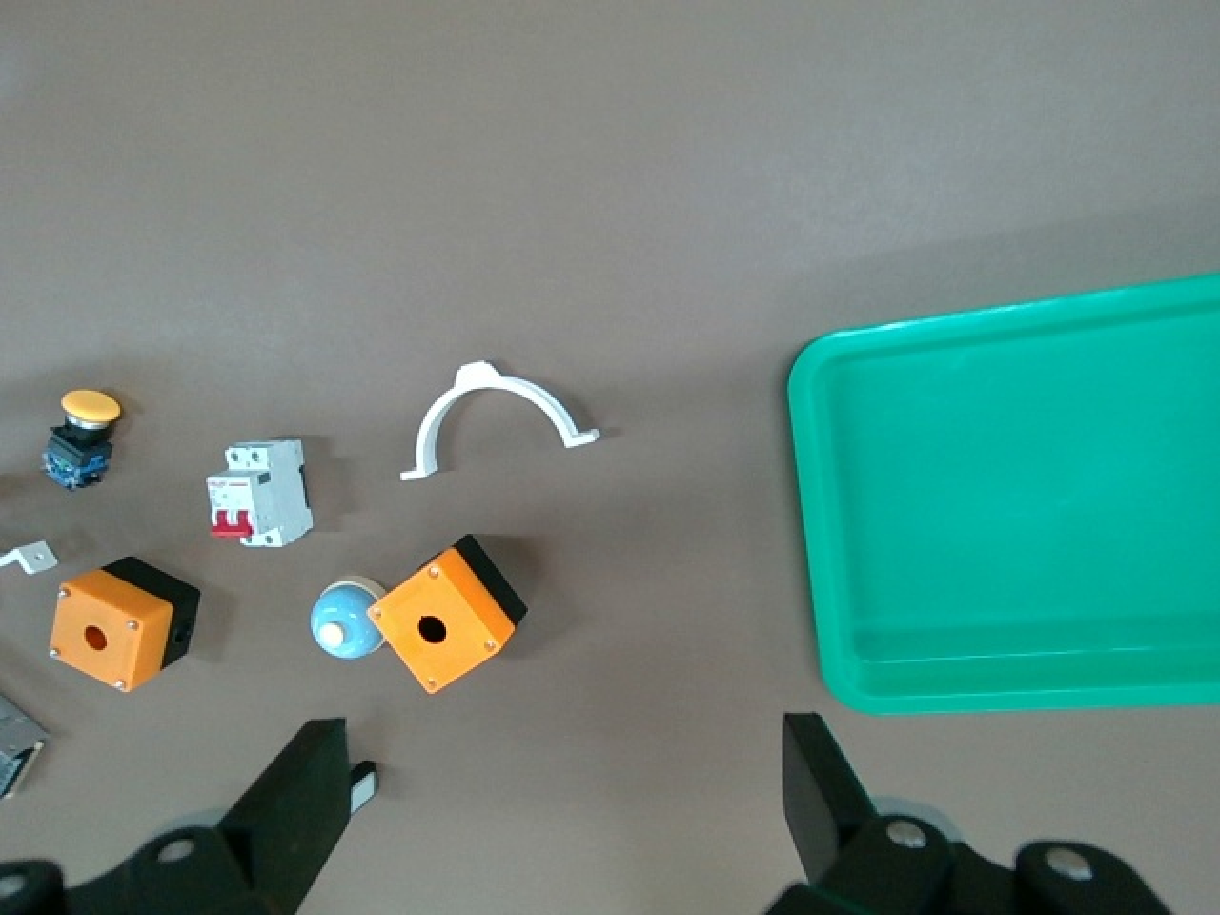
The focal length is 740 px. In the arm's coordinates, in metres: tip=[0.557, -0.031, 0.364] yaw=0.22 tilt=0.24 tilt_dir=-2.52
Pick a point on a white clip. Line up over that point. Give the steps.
White clip: pixel (477, 376)
Where the gripper would land: (710, 437)
Offset right in the image ≈ -0.163 m
Offset up in the image ≈ 0.043 m
Image right, in the arm's axes = (cos(yaw), sin(yaw)) = (cos(0.22), sin(0.22)) = (0.976, 0.218)
Image up, in the arm's axes = (-sin(yaw), cos(yaw)) = (-0.218, 0.976)
Move = offset right · image right + offset up · image up = -0.163 · (0.976, 0.218) + 0.043 · (-0.218, 0.976) = (-0.168, 0.006) m
Target = tip + move = (0.557, -0.031) + (-0.168, 0.006) = (0.389, -0.025) m
Distance to move = √((-0.168)² + 0.006²) = 0.168 m
Lined up before the move (within 0.02 m)? 0.168 ≥ 0.02, so no
